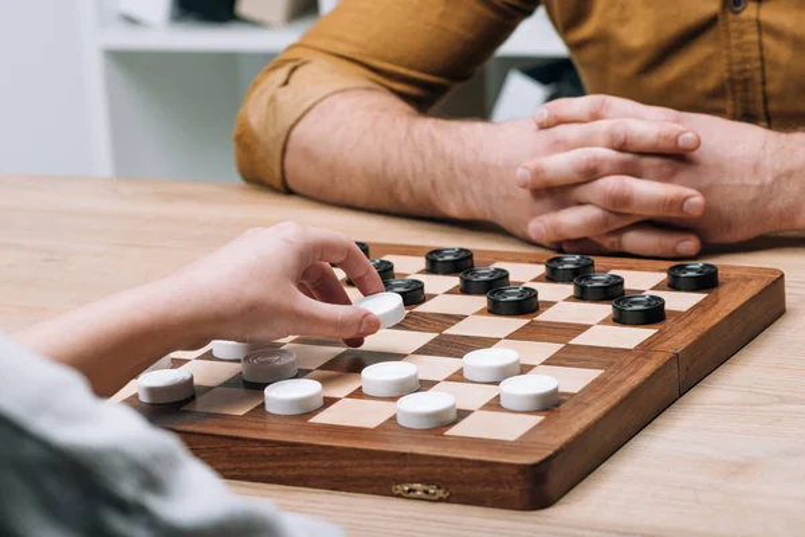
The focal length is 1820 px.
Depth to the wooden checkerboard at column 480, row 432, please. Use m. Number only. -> 0.936
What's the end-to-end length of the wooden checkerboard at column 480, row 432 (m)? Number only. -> 0.350
